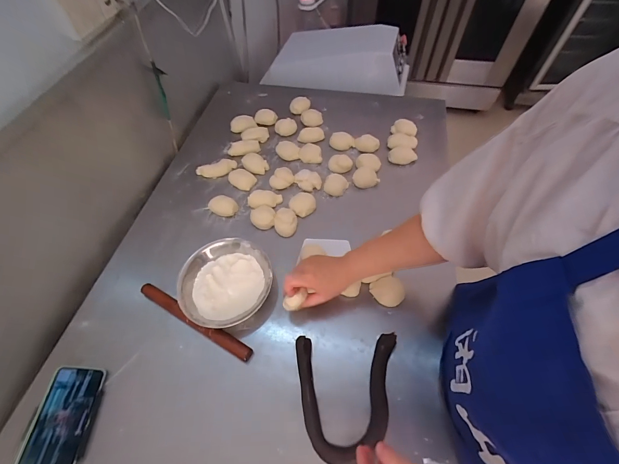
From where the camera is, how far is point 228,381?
0.55m

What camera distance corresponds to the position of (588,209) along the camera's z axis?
20.0 centimetres

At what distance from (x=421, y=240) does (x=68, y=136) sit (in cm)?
74.6

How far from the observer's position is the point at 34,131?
0.56m

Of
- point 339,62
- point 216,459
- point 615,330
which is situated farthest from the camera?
point 339,62

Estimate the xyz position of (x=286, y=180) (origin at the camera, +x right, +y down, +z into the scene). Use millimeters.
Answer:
(-60, -135, 759)

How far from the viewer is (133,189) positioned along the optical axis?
29.63 inches

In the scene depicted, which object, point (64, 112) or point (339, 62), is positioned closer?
point (64, 112)

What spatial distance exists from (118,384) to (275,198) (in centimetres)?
49.9

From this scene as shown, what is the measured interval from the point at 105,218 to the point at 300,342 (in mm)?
553

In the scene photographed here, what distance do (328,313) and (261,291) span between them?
0.485 ft

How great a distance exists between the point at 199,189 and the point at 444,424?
29.36 inches

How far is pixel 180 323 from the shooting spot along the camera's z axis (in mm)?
602

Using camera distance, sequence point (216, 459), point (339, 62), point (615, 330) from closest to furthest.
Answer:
point (615, 330) → point (216, 459) → point (339, 62)

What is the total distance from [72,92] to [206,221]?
0.38m

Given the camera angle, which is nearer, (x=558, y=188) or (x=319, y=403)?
(x=558, y=188)

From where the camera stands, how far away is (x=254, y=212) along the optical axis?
0.70m

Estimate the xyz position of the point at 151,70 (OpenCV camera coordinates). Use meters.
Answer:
(-0.405, -0.415, 0.746)

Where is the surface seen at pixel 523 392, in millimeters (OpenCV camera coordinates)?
(174, 130, 235)

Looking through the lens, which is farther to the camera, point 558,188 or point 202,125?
point 202,125

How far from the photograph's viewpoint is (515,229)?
0.870ft

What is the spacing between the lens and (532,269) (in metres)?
0.24

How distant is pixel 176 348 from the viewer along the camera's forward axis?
22.90 inches
